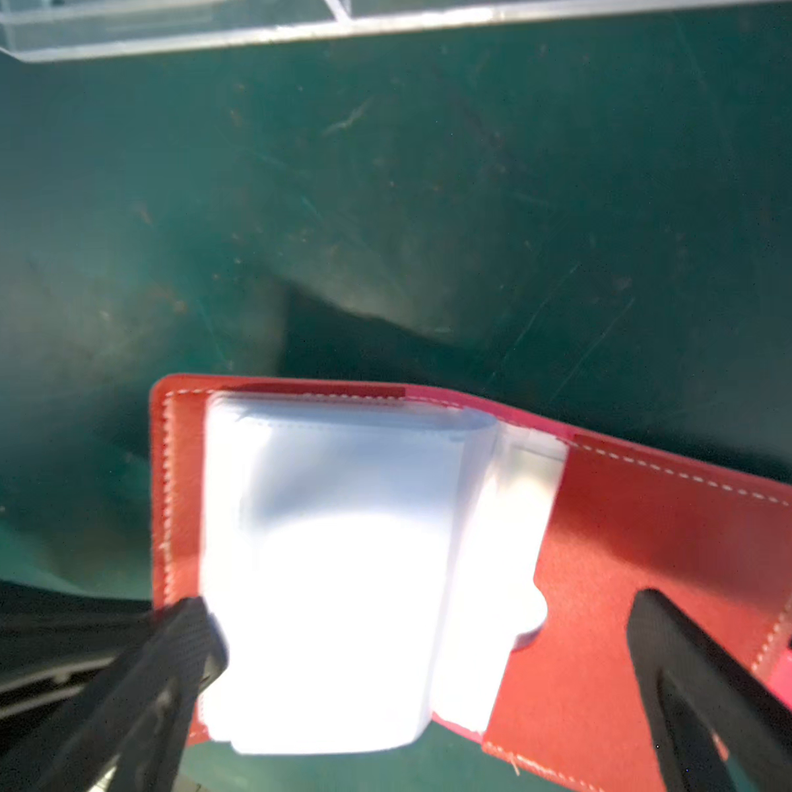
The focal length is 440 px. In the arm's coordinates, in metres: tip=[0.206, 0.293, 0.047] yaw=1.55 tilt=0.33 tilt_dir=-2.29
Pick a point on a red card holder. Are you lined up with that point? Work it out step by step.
Red card holder: pixel (701, 532)
Spot straight below the gripper: (413, 597)
Offset right in the image ≈ 0.066 m
Offset up in the image ≈ 0.013 m
Image right, in the arm's axes = (cos(yaw), sin(yaw)) = (cos(1.55), sin(1.55)) = (0.021, 1.000)
Image up, in the arm's axes = (-sin(yaw), cos(yaw)) = (-1.000, 0.021)
Move = offset right · image right + offset up · image up = 0.066 · (0.021, 1.000) + 0.013 · (-1.000, 0.021) = (-0.012, 0.066) m
New position = tip + move = (0.206, 0.293) + (-0.012, 0.066) = (0.194, 0.359) m
Distance to move = √((-0.012)² + 0.066²) = 0.067 m
Lined up (within 0.02 m)? 0.067 ≥ 0.02, so no
